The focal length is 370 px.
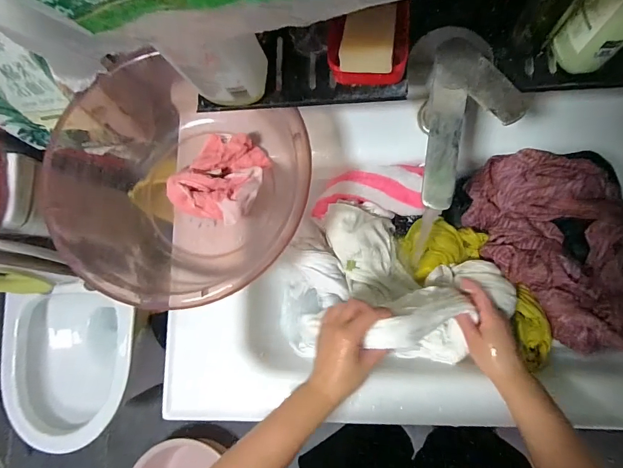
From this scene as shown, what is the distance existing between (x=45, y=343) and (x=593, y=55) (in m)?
1.413

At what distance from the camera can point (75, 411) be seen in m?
1.187

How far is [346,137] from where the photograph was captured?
58.3cm

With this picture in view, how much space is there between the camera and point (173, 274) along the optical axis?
0.583m

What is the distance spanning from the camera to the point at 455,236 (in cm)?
56.1

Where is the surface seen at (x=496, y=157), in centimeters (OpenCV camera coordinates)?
(27.6, -11.3, 53.1)

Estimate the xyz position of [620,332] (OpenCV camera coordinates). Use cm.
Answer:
(42.5, 13.5, 47.6)

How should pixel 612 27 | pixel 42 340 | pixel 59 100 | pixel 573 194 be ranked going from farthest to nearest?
1. pixel 42 340
2. pixel 59 100
3. pixel 573 194
4. pixel 612 27

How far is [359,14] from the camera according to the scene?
362mm

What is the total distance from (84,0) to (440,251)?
50.7cm

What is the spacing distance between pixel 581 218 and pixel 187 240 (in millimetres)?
570

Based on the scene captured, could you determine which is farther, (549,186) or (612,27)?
(549,186)

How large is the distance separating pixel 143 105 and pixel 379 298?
458 mm

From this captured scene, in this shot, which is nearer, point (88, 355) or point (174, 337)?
point (174, 337)

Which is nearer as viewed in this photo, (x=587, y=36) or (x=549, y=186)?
(x=587, y=36)

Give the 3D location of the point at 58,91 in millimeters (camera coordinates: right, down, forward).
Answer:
(-340, -193, 539)

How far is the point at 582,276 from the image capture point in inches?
19.43

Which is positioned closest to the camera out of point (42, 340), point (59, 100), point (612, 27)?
point (612, 27)

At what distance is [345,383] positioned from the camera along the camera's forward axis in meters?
0.417

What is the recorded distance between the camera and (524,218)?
507 mm

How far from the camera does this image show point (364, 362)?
42.4 cm

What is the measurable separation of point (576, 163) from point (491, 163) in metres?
0.110

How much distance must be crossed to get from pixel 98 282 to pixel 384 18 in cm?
47.1
